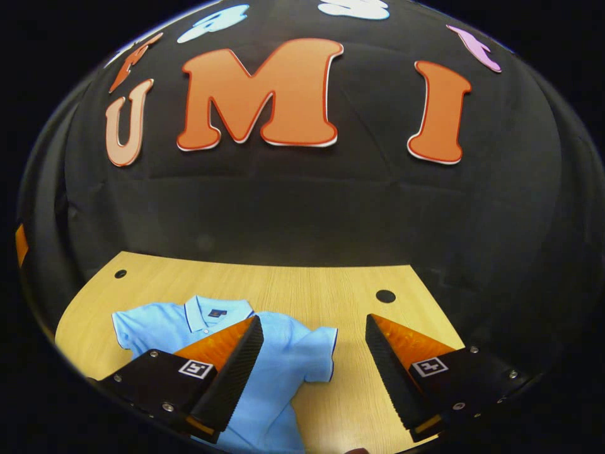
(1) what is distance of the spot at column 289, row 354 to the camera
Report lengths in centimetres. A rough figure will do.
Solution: Maybe 29 cm.
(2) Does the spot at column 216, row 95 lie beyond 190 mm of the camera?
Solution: Yes.
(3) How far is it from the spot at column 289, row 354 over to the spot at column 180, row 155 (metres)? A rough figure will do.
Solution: The distance is about 0.51 m.
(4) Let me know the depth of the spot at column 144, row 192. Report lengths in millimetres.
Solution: It's roughly 429 mm from the lens.
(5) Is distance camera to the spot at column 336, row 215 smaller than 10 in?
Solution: No.
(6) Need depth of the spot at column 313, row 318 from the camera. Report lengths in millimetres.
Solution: About 384 mm.
